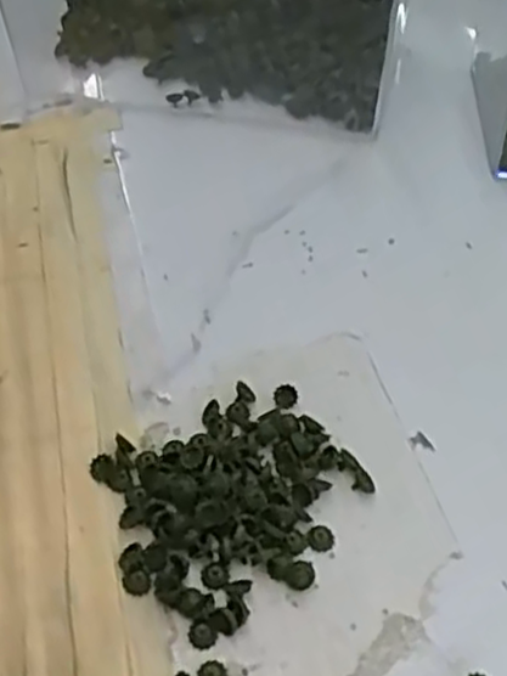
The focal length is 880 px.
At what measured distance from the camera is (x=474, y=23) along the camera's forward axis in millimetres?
419

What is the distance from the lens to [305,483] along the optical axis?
0.915 feet

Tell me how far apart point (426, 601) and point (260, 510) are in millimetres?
54

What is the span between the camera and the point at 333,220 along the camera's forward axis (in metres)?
0.36

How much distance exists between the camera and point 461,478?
0.937 ft

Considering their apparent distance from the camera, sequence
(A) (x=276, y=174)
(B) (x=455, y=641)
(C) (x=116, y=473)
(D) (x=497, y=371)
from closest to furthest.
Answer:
(B) (x=455, y=641) → (C) (x=116, y=473) → (D) (x=497, y=371) → (A) (x=276, y=174)

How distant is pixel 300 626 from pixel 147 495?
6.0cm

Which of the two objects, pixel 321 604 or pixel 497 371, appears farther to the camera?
pixel 497 371

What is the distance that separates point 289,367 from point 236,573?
7.8cm

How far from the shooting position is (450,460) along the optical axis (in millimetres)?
290

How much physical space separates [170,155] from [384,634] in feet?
0.72

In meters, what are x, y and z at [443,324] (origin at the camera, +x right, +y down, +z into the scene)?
(0.069, -0.005, 0.324)

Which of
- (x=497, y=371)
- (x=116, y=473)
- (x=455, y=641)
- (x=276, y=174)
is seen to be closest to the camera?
(x=455, y=641)

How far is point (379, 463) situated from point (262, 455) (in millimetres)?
38

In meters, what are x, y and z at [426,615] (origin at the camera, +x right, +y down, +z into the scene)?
(0.049, 0.079, 0.257)

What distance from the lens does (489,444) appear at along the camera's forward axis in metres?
0.29

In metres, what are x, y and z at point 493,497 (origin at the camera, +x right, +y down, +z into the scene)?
(0.075, 0.050, 0.281)

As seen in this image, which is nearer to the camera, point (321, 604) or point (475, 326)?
point (321, 604)

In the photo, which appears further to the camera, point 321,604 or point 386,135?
point 386,135

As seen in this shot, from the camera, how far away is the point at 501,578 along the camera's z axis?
10.42 inches

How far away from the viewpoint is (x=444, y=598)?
26.1 centimetres

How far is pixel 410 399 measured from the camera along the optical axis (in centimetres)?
30.3

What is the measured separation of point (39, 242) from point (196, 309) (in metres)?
0.07
